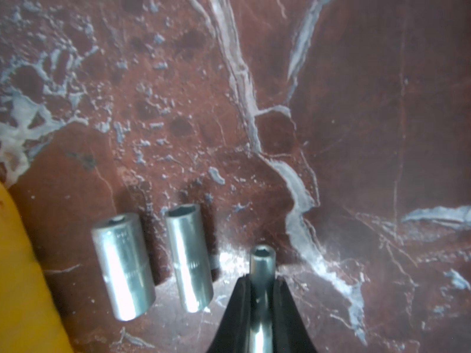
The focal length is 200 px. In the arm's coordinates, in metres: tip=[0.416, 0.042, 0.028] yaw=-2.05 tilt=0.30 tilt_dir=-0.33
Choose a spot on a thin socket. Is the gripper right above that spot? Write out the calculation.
Thin socket: at (262, 259)
Where the gripper would land: (261, 287)
Offset right in the image ≈ 0.000 m
Offset up in the image ≈ 0.017 m
Image right, in the arm's axes = (cos(yaw), sin(yaw)) = (cos(-2.05), sin(-2.05)) = (-0.461, -0.887)
Image up, in the arm's axes = (-sin(yaw), cos(yaw)) = (0.887, -0.461)
Move = offset right · image right + offset up · image up = 0.000 · (-0.461, -0.887) + 0.017 · (0.887, -0.461) = (0.015, -0.008) m
Target = tip + move = (0.416, 0.042) + (0.015, -0.008) = (0.431, 0.034) m
Length of the move = √(0.015² + (-0.008)²) = 0.017 m
Lined up (within 0.02 m)? 0.017 < 0.02, so yes
